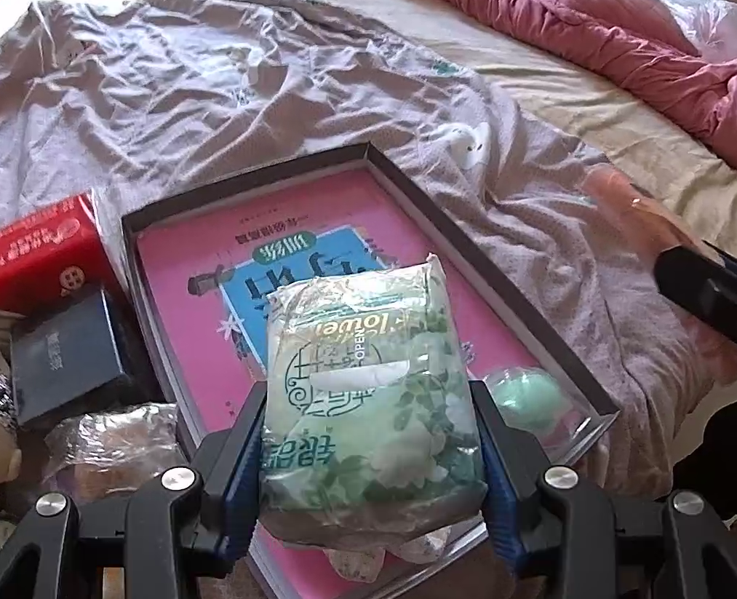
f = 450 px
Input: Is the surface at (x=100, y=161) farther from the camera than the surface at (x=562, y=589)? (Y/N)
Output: Y
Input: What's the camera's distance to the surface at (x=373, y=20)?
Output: About 631 millimetres
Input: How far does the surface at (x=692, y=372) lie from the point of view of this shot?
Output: About 324 millimetres
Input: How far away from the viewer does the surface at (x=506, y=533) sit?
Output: About 75 millimetres
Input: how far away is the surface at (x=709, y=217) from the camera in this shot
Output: About 433 millimetres
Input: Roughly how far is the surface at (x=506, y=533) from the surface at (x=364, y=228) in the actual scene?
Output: About 295 millimetres
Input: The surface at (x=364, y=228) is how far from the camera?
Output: About 350 millimetres
